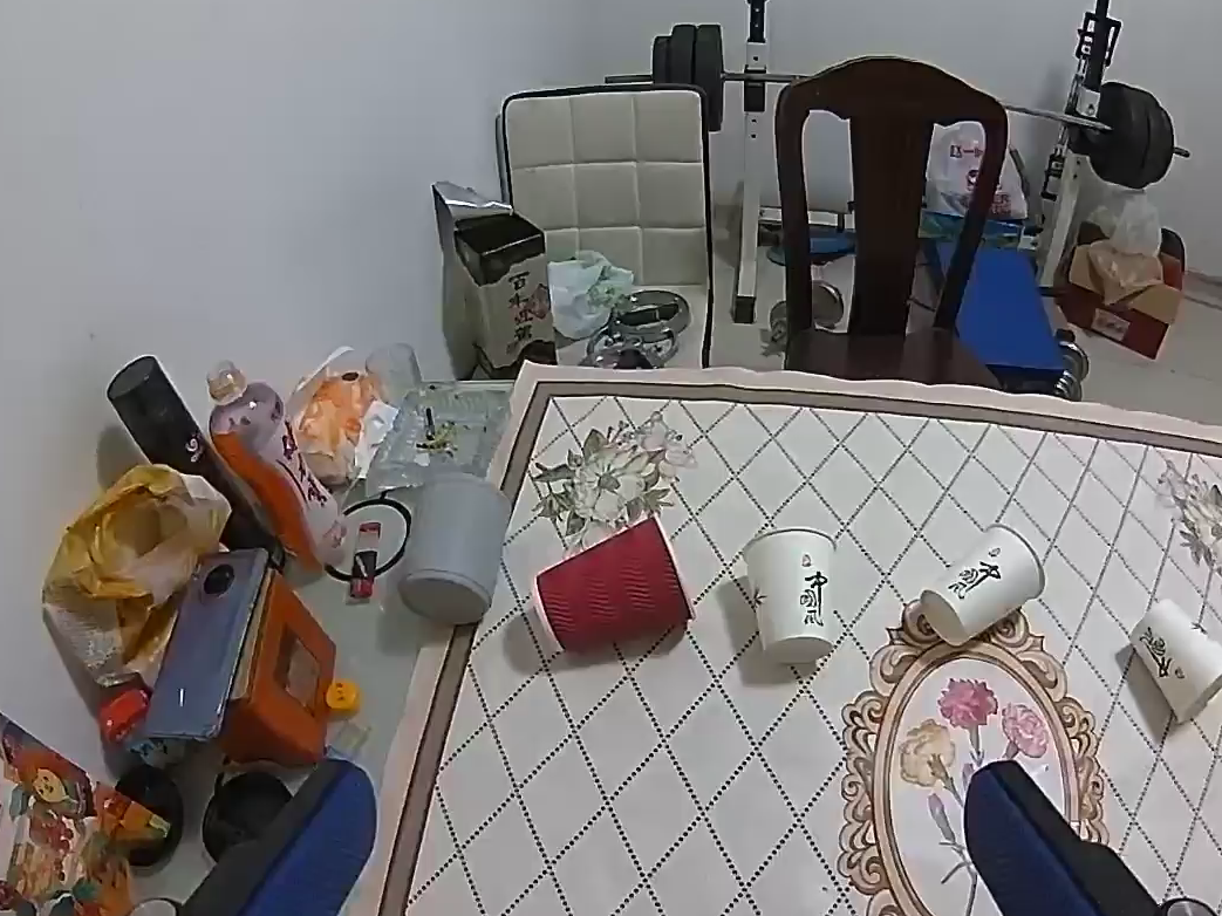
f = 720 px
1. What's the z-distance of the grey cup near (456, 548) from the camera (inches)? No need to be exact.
~22 in
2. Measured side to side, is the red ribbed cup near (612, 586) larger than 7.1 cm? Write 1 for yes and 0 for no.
1
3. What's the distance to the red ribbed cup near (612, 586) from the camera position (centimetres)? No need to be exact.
~52 cm
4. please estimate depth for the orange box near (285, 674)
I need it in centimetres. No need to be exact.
~48 cm
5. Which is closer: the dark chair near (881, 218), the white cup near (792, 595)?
the white cup
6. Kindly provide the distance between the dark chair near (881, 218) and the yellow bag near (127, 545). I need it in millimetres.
~1229 mm
